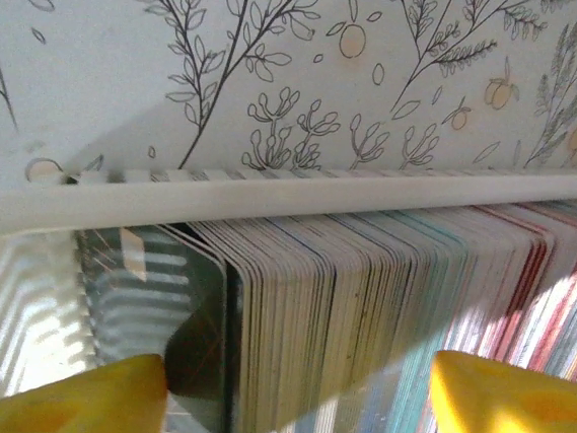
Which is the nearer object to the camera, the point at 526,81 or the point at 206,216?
the point at 206,216

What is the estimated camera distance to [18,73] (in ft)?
0.284

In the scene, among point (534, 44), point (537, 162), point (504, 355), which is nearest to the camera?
point (504, 355)

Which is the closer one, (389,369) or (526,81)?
(389,369)

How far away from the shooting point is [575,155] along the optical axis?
18.1 centimetres

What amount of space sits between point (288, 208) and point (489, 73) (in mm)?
106

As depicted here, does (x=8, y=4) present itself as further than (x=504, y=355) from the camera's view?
No

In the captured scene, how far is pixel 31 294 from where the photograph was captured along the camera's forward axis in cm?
10.5

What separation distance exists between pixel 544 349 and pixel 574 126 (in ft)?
0.352

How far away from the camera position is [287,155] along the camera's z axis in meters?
0.121

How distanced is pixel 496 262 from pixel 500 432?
1.64 inches

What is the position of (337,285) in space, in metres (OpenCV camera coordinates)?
(0.009, 0.013, 0.073)

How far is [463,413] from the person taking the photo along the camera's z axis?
0.232 ft

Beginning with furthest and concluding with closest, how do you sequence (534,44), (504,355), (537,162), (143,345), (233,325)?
(537,162) > (534,44) > (504,355) > (143,345) > (233,325)

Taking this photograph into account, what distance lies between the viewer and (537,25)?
14.0 cm

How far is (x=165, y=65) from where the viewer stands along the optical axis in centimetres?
9.8

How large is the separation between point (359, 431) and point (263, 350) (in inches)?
1.73

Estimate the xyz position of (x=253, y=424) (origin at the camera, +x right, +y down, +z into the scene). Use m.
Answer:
(-0.007, 0.041, 0.078)

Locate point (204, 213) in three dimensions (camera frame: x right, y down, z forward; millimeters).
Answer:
(-15, -1, 73)

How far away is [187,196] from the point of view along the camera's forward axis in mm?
70

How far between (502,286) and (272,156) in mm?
71

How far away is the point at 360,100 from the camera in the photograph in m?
0.124

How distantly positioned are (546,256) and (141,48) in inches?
4.40
